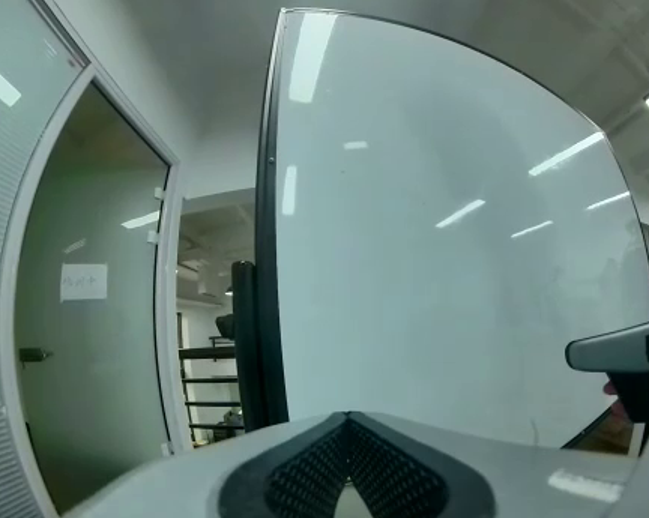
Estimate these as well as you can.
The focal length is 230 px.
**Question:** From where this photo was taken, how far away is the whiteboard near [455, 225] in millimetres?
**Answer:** 250 millimeters

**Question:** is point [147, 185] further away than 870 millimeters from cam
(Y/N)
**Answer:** Y

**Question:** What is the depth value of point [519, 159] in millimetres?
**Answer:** 306 millimeters

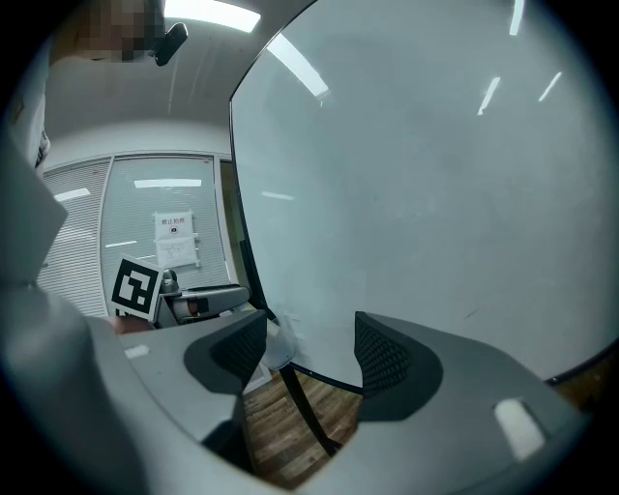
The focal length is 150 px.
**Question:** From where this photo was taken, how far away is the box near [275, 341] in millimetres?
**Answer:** 230 millimeters

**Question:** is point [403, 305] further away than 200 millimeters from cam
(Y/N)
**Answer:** N

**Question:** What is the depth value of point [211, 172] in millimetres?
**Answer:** 1265 millimeters

